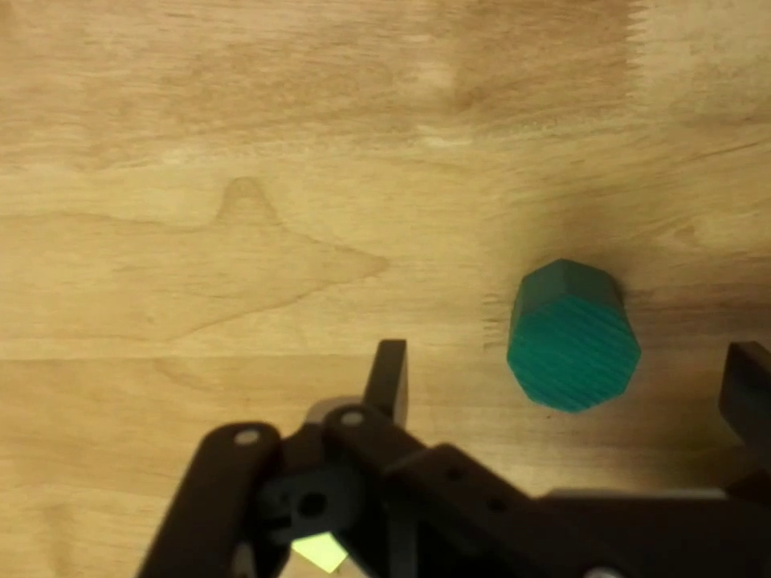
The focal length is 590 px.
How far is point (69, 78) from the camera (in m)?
0.209
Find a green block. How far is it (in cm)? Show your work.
Location: (574, 353)
Edge pixels: (507, 356), (627, 316)
Apparent size = √((627 − 507)² + (356 − 316)²) = 126 px
True size ≈ 3.7 cm
Depth = focal length × true size / apparent size = 590 × 3.7 / 126 = 17.3 cm
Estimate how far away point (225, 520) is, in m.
0.087
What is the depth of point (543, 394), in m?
0.182
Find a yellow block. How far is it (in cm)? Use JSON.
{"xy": [320, 552], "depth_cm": 23.0}
